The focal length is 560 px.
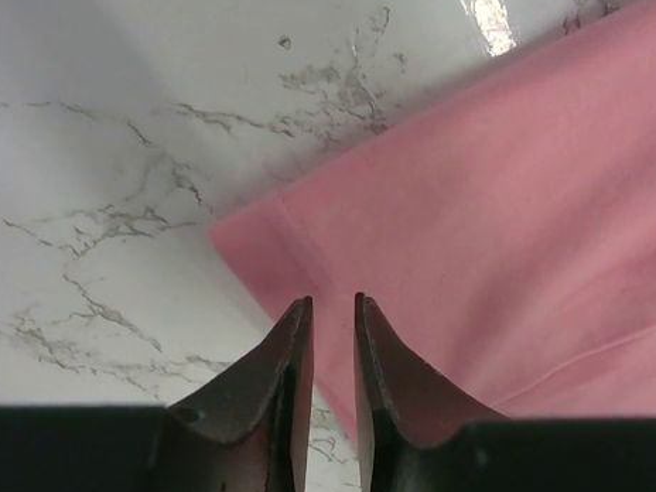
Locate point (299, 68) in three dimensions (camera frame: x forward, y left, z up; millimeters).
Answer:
(146, 8, 47)

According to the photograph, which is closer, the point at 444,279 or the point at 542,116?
the point at 542,116

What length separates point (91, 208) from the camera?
0.512 feet

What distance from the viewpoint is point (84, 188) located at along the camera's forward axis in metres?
0.15

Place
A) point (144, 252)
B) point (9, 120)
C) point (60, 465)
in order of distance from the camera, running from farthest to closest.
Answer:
point (144, 252) → point (9, 120) → point (60, 465)

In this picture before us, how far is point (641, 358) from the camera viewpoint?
20.2cm

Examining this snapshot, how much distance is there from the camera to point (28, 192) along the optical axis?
0.15m

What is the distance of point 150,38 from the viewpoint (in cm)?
13.8

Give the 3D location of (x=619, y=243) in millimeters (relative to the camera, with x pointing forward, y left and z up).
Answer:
(176, -94, 1)

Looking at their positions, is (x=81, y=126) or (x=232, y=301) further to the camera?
(x=232, y=301)

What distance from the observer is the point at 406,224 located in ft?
0.54

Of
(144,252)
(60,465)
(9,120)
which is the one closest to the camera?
(60,465)

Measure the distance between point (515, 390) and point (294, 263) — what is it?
97 millimetres

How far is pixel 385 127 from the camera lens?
0.16 meters

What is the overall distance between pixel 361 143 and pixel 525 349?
0.10 meters

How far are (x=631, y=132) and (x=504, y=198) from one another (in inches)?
1.63

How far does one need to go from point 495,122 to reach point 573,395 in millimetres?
114

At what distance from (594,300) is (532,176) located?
2.13 inches

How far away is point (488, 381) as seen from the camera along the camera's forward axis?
0.20 m

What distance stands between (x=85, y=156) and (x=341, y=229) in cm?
7.3

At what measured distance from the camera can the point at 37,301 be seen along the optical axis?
167mm

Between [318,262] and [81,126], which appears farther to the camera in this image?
[318,262]

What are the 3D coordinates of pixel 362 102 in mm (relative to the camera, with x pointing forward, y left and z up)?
(152, -10, 39)
